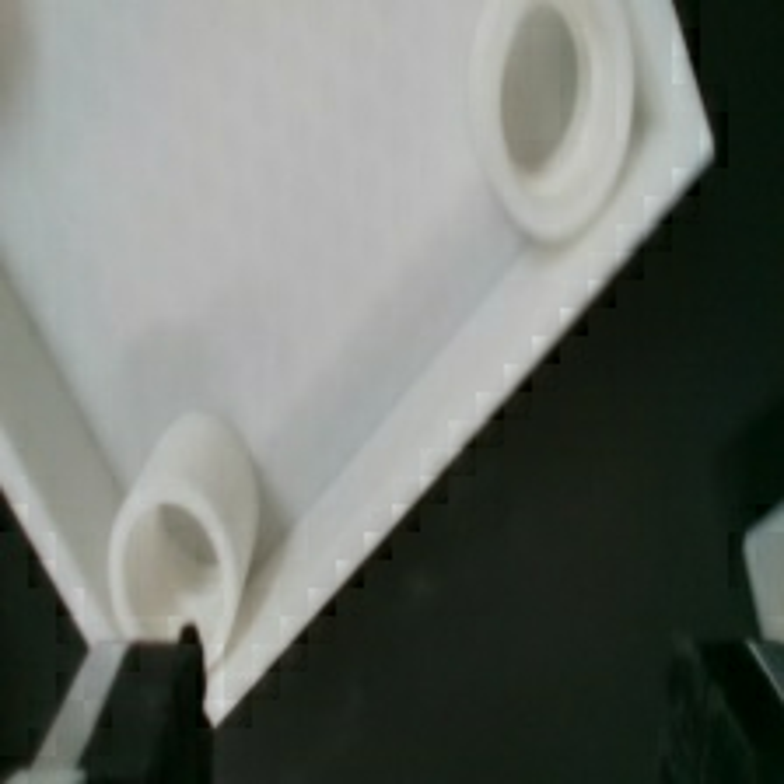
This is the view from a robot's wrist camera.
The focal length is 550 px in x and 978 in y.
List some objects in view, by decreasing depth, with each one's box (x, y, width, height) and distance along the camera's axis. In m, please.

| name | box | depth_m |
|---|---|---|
| white plastic cylinder | [108, 413, 151, 252] | 0.166 |
| white plastic tray | [0, 0, 710, 721] | 0.153 |
| white plastic cylinder | [469, 0, 165, 242] | 0.144 |

